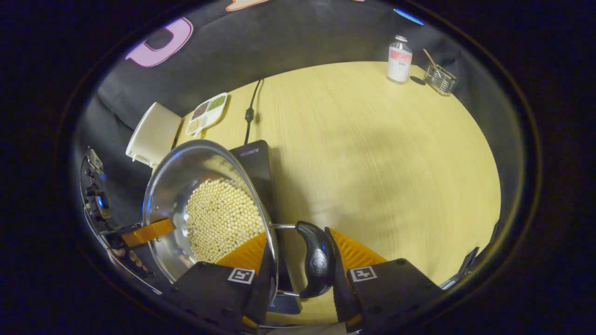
closer one (pixel (x=309, y=204), pixel (x=211, y=122)): Pixel (x=309, y=204).
estimated 3D distance, pixel (x=211, y=122) to pixel (x=287, y=88): 213mm.
3D dist pixel (x=309, y=204) to pixel (x=412, y=180): 161mm.
